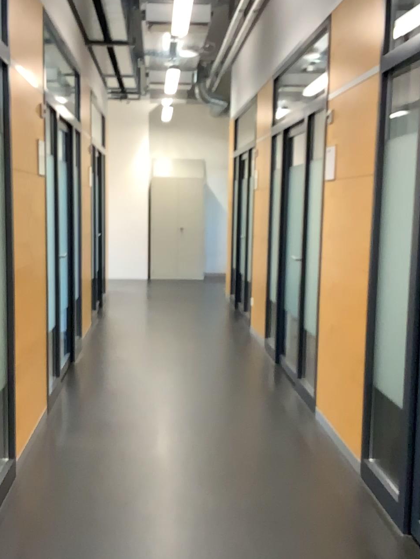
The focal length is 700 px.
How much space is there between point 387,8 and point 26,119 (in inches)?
75.7

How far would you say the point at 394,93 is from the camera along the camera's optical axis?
12.8 ft

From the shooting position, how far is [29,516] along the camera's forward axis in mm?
3097

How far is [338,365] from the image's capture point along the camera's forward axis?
413 centimetres

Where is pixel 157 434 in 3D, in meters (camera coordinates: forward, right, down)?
(4.26, -0.32, 0.94)

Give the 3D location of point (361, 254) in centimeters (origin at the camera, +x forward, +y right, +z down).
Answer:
(389, 83, -14)

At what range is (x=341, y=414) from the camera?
407 centimetres

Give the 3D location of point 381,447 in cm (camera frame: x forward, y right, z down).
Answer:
(336, 81, 80)

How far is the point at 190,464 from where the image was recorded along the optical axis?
380cm

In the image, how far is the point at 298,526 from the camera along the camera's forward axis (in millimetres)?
3107

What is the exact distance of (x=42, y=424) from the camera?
14.2ft

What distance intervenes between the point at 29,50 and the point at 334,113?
5.95 ft

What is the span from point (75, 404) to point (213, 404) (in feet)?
3.13

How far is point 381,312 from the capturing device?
11.5 feet

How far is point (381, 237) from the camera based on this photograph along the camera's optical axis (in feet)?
11.6

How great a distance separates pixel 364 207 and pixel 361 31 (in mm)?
942

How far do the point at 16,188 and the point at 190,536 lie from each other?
6.15 ft
